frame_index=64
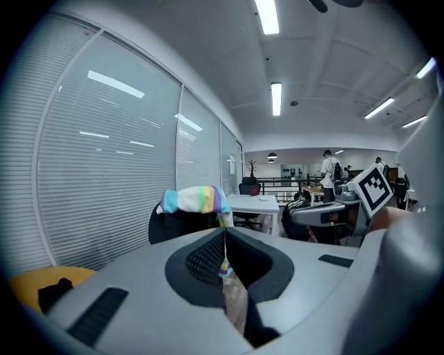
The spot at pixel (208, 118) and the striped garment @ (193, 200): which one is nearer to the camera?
striped garment @ (193, 200)

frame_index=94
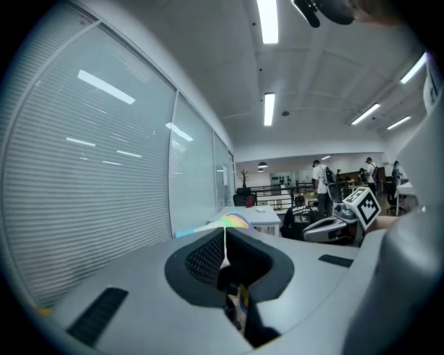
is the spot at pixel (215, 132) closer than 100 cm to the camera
no

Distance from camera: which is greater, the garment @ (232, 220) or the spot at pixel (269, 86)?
spot at pixel (269, 86)

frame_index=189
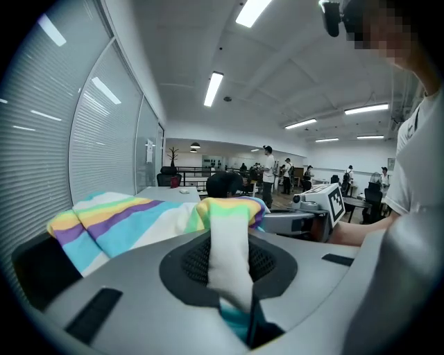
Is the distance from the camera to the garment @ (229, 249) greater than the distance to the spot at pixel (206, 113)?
no

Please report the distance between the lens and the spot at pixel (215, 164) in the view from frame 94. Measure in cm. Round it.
195

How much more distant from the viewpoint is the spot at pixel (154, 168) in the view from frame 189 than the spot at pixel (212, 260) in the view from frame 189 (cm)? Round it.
215

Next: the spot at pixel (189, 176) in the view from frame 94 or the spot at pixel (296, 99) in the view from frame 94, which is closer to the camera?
spot at pixel (189, 176) in the view from frame 94

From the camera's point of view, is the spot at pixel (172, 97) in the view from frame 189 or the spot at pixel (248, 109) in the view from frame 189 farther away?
spot at pixel (248, 109) in the view from frame 189

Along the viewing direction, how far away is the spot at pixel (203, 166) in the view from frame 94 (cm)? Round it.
148

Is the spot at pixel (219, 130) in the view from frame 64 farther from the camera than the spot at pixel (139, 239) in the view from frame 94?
yes

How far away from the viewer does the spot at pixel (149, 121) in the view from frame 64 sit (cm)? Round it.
71

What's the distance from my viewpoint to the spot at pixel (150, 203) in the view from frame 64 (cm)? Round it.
74

